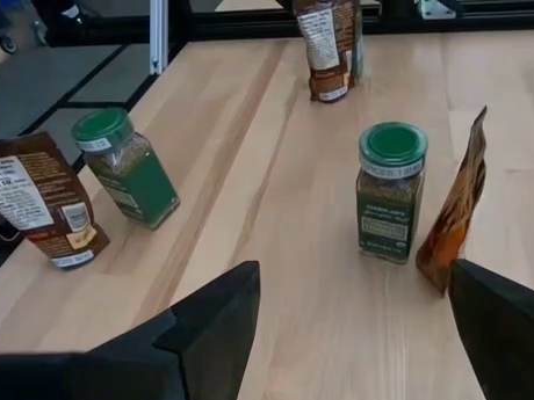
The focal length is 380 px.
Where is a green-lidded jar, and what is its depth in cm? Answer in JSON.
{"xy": [122, 160], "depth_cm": 30.5}
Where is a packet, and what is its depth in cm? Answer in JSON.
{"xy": [16, 172], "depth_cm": 28.5}
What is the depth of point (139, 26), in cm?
68.0
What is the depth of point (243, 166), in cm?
40.6
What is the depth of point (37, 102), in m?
2.196
